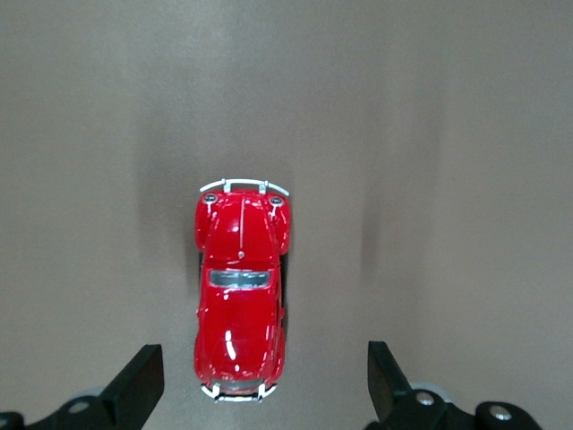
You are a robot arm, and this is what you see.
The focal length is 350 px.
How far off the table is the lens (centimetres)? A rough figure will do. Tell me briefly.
It's 18 cm up.
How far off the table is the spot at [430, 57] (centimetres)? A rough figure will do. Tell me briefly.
It's 0 cm up.
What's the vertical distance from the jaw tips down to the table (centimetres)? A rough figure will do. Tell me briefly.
The tips are 3 cm up.
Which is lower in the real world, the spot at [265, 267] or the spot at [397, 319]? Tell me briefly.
The spot at [397, 319] is lower.
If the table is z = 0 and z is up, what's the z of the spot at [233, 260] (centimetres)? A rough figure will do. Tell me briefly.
It's 3 cm up.
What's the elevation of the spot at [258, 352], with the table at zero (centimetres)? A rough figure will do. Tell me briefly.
Its height is 3 cm.
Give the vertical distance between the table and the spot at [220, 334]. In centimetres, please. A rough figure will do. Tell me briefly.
It's 3 cm up.
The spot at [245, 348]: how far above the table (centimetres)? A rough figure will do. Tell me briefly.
It's 3 cm up.
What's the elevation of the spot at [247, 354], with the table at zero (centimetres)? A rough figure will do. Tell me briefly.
It's 3 cm up.
